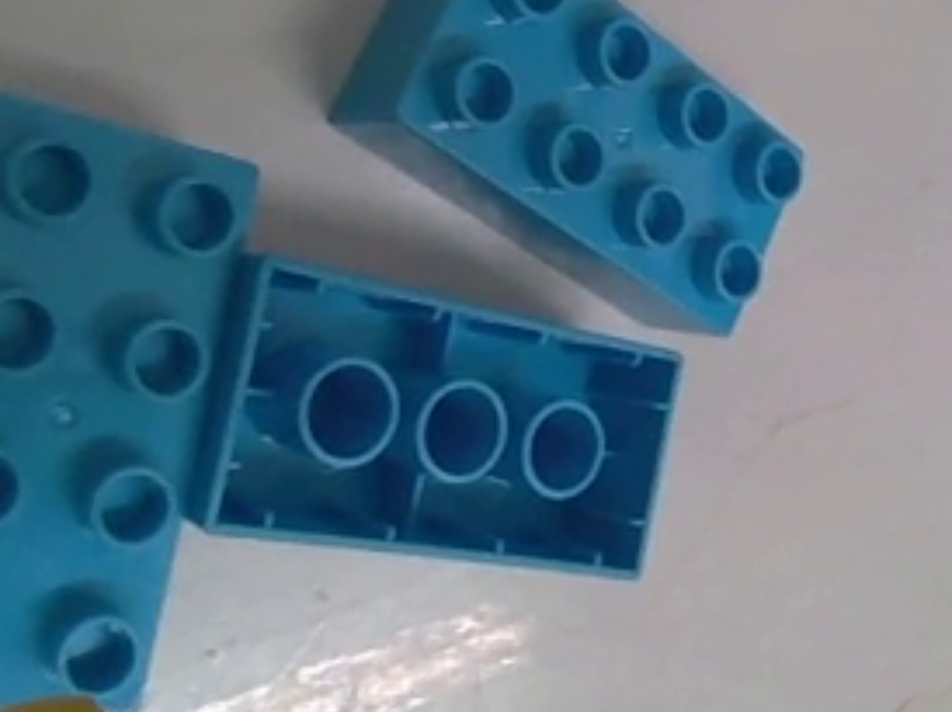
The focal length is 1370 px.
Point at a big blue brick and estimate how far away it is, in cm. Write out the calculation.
Position in the image: (505, 78)
Endpoints: (513, 234), (645, 26)
Size in pixels = √((645 − 513)² + (234 − 26)²) = 246 px
True size ≈ 3.3 cm
Distance from the camera = focal length × true size / size in pixels = 1370 × 3.3 / 246 = 18.4 cm
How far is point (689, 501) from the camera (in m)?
0.222
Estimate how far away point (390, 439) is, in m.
0.164
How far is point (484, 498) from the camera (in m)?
0.181
